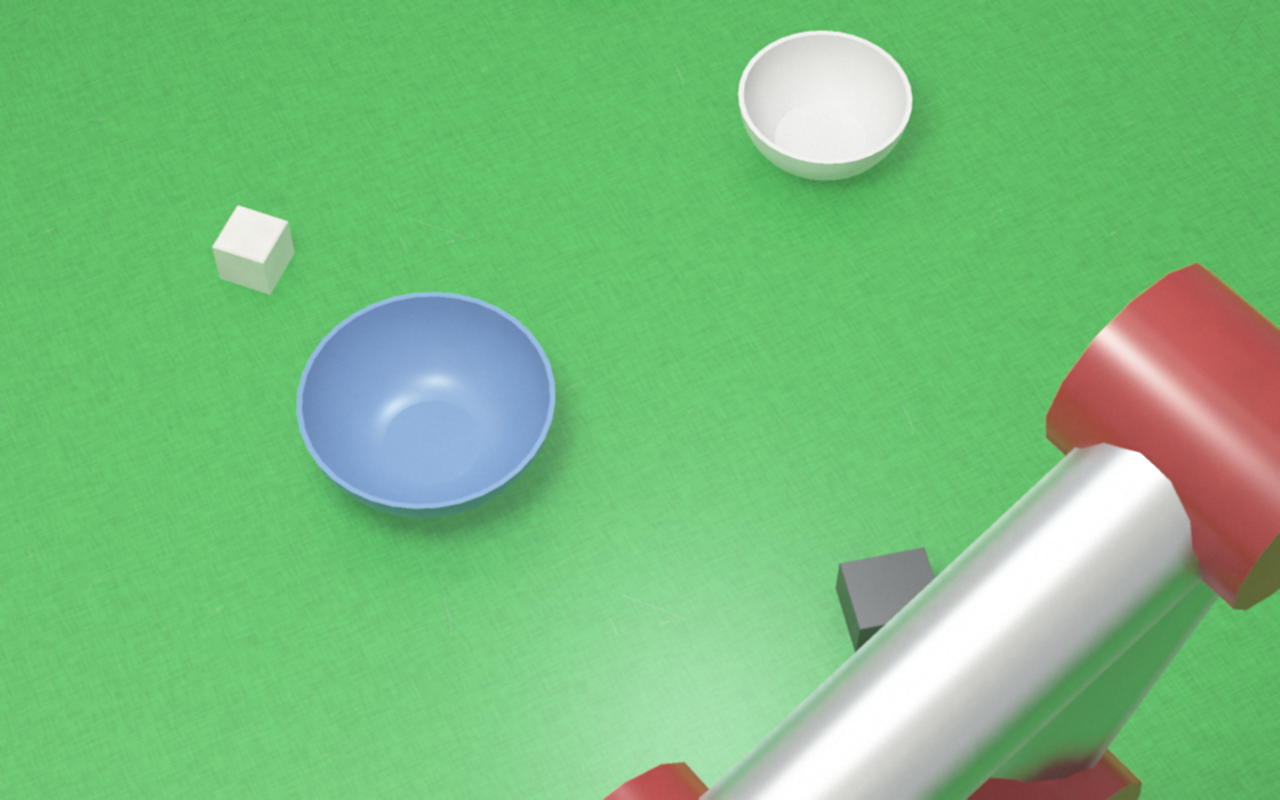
In camera coordinates, point [111, 497] has a depth of 4.4 ft.
Looking through the camera, the block at [879, 590] is about 4.2 ft away.
For the cube at [253, 249] versus point [1217, 322], closer to the camera is point [1217, 322].
Taking depth into account, the cube at [253, 249] and the bowl at [824, 104] are 1.3 ft apart.
